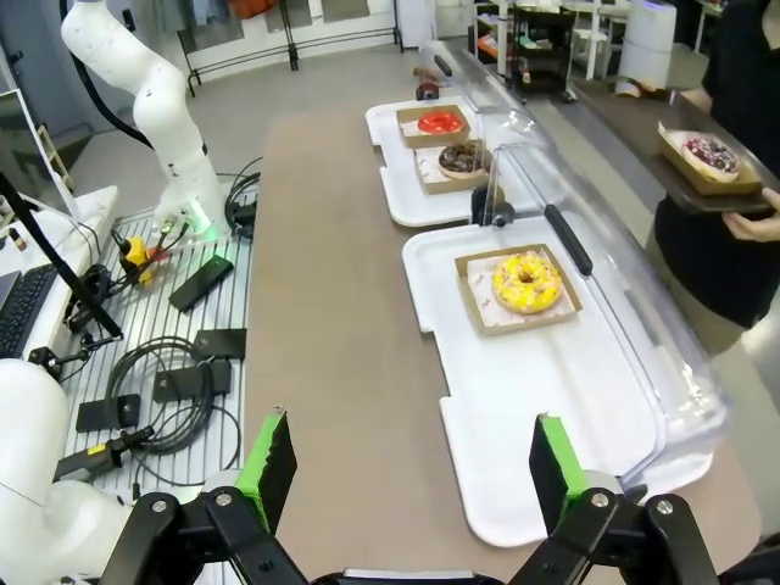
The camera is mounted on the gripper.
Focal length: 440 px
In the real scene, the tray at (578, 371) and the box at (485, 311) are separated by 150 mm, point to point.
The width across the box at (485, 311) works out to 151 mm.
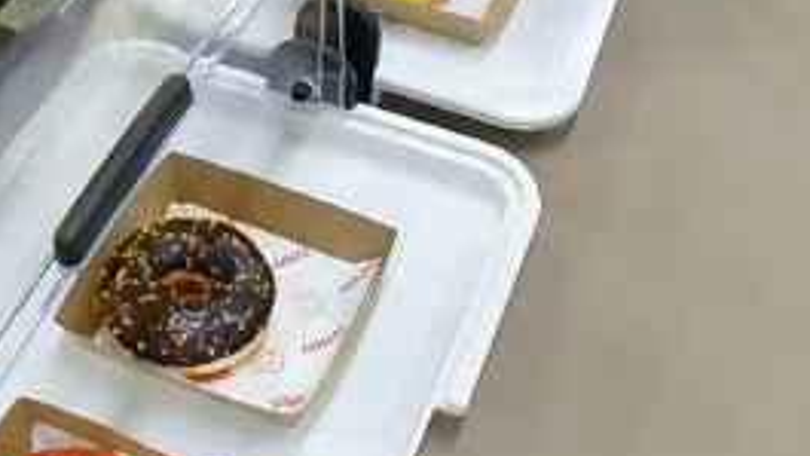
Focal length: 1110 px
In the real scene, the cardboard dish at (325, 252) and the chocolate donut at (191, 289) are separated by 83 mm, point to point.
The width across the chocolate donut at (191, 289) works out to 90 mm.
